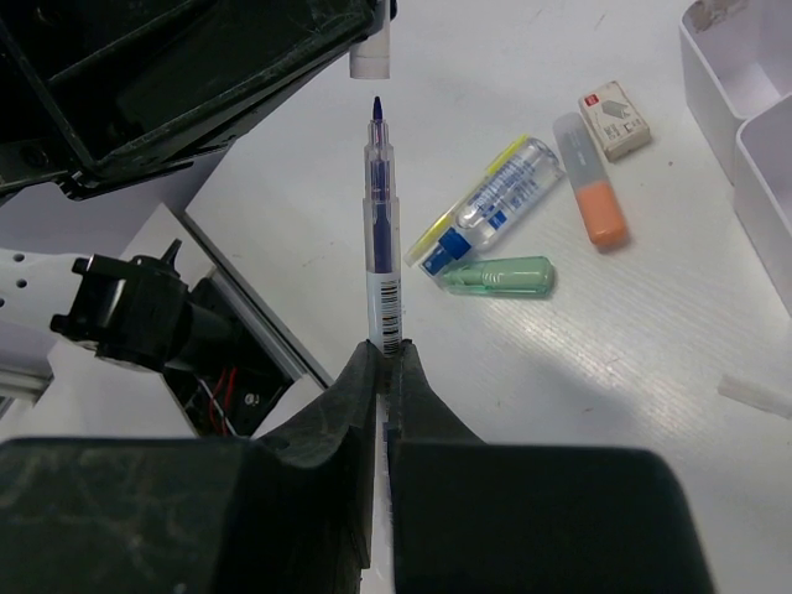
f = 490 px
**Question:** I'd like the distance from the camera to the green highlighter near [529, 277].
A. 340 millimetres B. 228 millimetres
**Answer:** A. 340 millimetres

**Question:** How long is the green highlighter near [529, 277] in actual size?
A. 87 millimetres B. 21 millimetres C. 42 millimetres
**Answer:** A. 87 millimetres

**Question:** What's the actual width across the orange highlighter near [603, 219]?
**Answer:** 23 millimetres.

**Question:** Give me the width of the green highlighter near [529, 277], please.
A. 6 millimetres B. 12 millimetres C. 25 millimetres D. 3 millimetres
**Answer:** C. 25 millimetres

